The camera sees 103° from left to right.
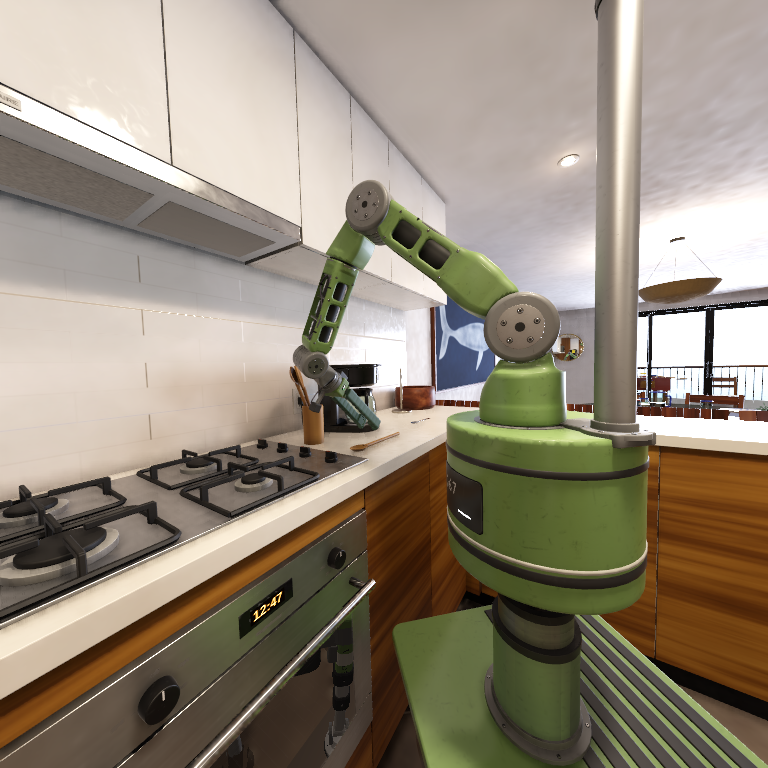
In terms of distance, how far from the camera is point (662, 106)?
4.043 feet

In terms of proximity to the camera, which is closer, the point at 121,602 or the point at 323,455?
the point at 121,602

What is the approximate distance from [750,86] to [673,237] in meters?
1.762

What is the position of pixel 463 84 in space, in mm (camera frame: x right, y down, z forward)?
(294, -1109, 1112)

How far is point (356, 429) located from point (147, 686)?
34.98 inches

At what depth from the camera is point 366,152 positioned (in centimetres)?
121.8

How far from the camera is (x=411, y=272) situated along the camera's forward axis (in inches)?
60.83

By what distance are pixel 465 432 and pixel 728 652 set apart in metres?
1.415

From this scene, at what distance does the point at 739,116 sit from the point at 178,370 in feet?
8.085

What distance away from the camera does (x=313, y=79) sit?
0.977m

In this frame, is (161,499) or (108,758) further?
(161,499)

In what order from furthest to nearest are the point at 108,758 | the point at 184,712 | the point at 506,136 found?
1. the point at 506,136
2. the point at 184,712
3. the point at 108,758

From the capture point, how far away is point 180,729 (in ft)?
1.386

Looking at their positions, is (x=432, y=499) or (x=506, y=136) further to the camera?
(x=506, y=136)

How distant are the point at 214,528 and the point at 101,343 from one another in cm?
63.6

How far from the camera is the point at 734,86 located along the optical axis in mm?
1151

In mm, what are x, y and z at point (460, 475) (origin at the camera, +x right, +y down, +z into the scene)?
(138, 165, 541)

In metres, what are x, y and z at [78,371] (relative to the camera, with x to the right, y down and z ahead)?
(-0.760, -0.031, 0.747)

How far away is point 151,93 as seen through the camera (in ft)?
2.006

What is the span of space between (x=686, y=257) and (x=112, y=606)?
15.184 ft

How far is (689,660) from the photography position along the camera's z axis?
1079mm

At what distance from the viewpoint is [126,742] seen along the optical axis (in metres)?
0.372

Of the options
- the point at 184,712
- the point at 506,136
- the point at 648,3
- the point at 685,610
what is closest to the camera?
the point at 184,712
